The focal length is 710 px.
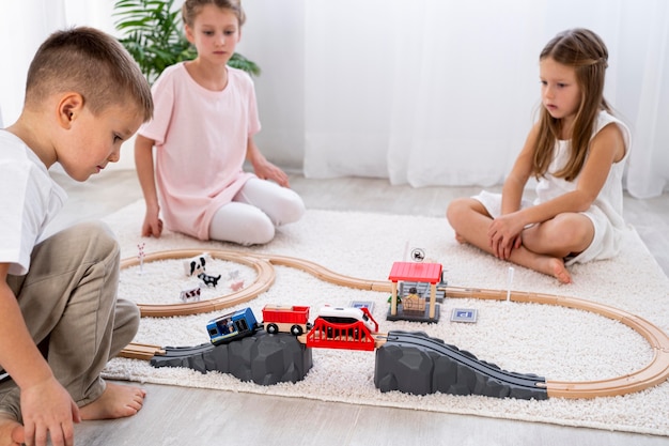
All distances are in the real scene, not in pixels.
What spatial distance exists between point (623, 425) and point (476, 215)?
893 mm

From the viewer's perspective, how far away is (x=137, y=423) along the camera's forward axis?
3.61 feet

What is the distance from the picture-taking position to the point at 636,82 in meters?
2.57

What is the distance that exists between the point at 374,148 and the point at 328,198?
0.43 meters

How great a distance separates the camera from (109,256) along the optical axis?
1038 mm

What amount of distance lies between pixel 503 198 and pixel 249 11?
1446 millimetres

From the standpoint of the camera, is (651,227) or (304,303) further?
(651,227)

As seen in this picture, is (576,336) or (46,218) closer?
(46,218)

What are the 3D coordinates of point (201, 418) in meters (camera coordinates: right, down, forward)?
(-0.21, 0.30, 1.11)

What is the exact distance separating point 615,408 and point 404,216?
118 centimetres

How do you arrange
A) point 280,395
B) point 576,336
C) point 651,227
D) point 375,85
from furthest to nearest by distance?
point 375,85 > point 651,227 > point 576,336 > point 280,395

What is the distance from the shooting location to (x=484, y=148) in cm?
270

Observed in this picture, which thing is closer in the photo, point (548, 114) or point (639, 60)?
point (548, 114)

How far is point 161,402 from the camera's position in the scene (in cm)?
116

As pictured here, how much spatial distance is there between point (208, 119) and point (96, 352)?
1096 mm

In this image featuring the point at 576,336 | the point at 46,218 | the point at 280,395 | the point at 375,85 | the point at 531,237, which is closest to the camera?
the point at 46,218

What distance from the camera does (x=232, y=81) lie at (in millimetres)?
2135

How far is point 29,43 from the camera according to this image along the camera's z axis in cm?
242

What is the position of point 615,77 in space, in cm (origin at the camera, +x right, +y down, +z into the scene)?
(97, -50, 246)

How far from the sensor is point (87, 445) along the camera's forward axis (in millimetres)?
1041

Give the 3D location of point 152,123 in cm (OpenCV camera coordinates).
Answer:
(-51, -28, 198)

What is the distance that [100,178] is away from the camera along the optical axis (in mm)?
2723

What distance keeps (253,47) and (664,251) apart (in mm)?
1732
